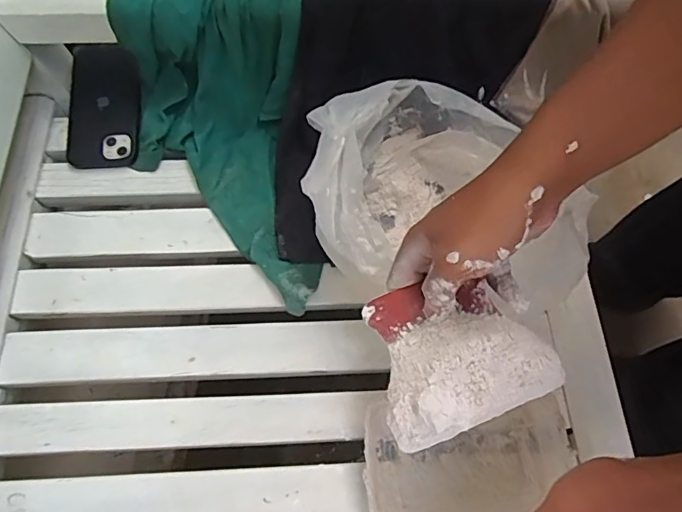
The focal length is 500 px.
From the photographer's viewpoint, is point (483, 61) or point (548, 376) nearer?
point (548, 376)

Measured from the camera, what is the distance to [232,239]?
1.756 ft

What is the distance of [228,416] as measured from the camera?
0.465m

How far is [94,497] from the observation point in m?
0.439

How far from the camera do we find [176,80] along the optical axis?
55.4 cm

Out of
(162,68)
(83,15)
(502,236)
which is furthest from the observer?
(162,68)

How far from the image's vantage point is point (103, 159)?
0.565m

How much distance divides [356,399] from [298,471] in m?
0.081

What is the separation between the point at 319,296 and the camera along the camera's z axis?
512 millimetres

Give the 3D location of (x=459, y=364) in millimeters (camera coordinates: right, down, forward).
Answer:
(76, 69, 321)

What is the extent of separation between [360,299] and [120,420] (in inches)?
9.93

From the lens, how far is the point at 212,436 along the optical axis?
0.460 meters

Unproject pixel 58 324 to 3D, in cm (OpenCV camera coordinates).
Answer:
(-27.9, 6.8, 50.0)

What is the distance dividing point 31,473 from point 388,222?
0.411 metres

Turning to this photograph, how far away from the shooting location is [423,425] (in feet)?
1.080

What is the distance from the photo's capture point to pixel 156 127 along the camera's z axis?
21.92 inches

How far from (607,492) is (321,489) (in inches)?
9.36

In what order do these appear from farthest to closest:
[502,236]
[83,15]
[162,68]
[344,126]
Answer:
[162,68] → [83,15] → [344,126] → [502,236]

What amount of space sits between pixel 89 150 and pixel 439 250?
44.3cm

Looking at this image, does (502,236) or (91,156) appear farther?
(91,156)

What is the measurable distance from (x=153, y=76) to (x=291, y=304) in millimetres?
306

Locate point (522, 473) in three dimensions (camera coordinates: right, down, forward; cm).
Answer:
(16.2, 19.4, 44.7)

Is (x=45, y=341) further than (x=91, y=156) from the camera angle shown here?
No
